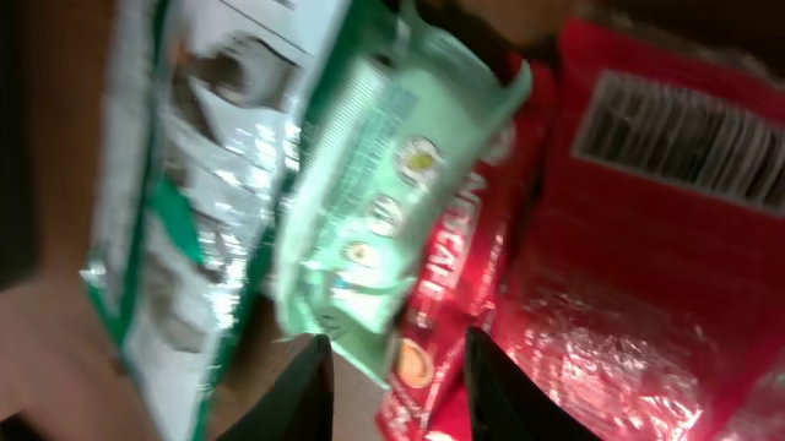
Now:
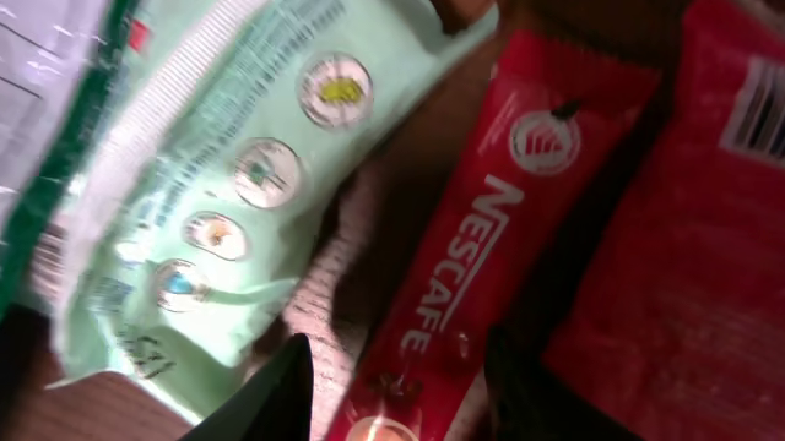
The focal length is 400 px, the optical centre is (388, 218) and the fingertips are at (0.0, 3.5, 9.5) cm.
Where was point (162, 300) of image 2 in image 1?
[332, 292]
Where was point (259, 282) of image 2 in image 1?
[389, 281]
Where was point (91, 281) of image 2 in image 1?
[294, 284]
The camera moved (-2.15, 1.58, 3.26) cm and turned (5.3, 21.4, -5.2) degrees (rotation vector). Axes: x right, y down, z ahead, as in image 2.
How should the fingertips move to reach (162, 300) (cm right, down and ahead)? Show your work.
In image 1: (332, 292)
Lens distortion: small
Without the rotation = (332, 292) rotated by (-5.3, -21.4, 5.2) degrees = (149, 331)
Disparity in y = 331 - 300 = 31 px
Pixels from centre = 331 - 218 = 113 px
Depth = (focal length * move down - pixels from centre * move ahead) / disparity = (400 * 1.58 - 113 * 3.26) / 31 = (632 - 368.38) / 31 = 263.62 / 31 = 8.5 cm
Right of the camera = (x - centre x) * depth / focal length = (162 - 388) * 8.5 / 400 = -4.8 cm
Down from the camera = (y - centre y) * depth / focal length = (300 - 218) * 8.5 / 400 = 1.7 cm
Offset = (right, down, depth) - fingertips = (-4.8, 1.7, 8.5) - (0.0, 3.5, 9.5) = (-4.8, -1.8, -1.0) cm
Between the fingers? no
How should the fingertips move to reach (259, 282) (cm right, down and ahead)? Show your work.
In image 1: (389, 281)
Lens distortion: small
Without the rotation = (389, 281) rotated by (-5.3, -21.4, 5.2) degrees = (223, 319)
Disparity in y = 319 - 282 = 37 px
Pixels from centre = 319 - 218 = 101 px
Depth = (focal length * move down - pixels from centre * move ahead) / disparity = (400 * 1.58 - 101 * 3.26) / 37 = (632 - 329.26) / 37 = 302.74 / 37 = 8.2 cm
Right of the camera = (x - centre x) * depth / focal length = (259 - 388) * 8.2 / 400 = -2.6 cm
Down from the camera = (y - centre y) * depth / focal length = (282 - 218) * 8.2 / 400 = 1.3 cm
Offset = (right, down, depth) - fingertips = (-2.6, 1.3, 8.2) - (0.0, 3.5, 9.5) = (-2.6, -2.2, -1.3) cm
Between the fingers? no
